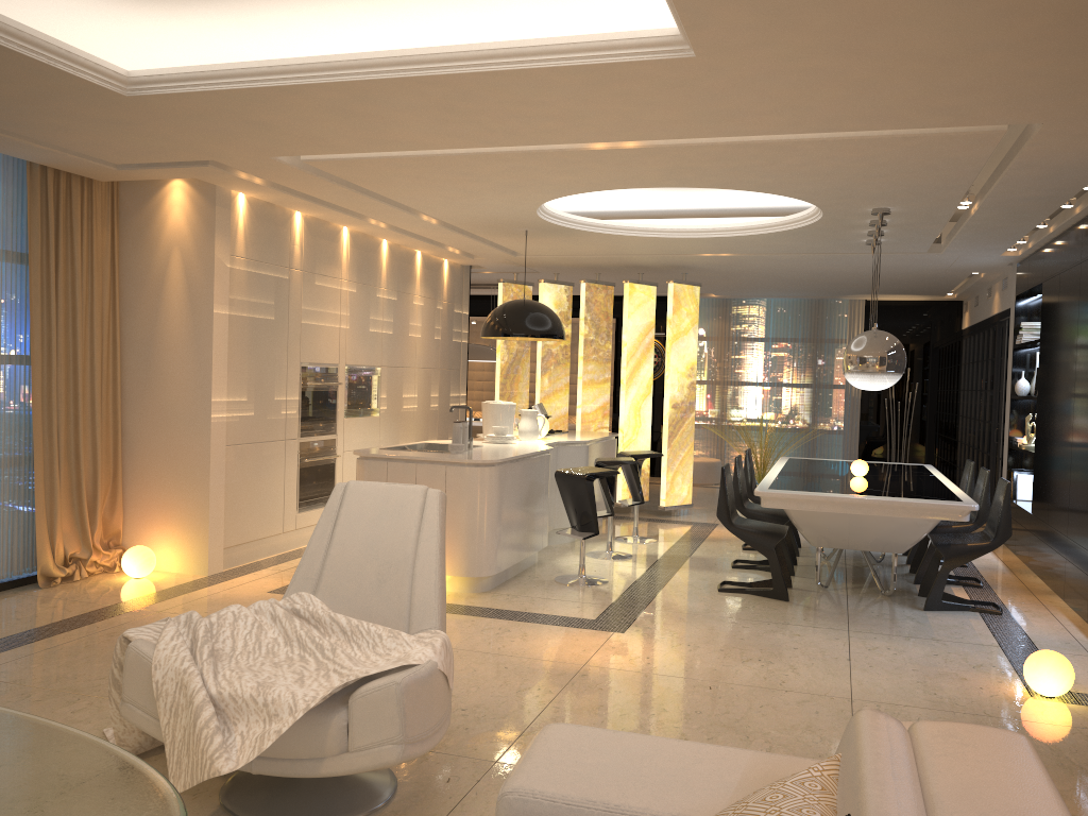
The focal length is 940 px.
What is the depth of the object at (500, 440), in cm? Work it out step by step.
Opposite edges: (483, 438), (517, 441)
True size ≈ 27.4 cm
Apparent size = √((517 − 483)² + (441 − 438)²) = 34 px
Distance = focal length × true size / apparent size = 940 × 27.4 / 34 = 757.5 cm
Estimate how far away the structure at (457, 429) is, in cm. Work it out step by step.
Opposite edges: (465, 404), (468, 449)
True size ≈ 31.9 cm
Apparent size = √((468 − 465)² + (449 − 404)²) = 45 px
Distance = focal length × true size / apparent size = 940 × 31.9 / 45 = 666.4 cm
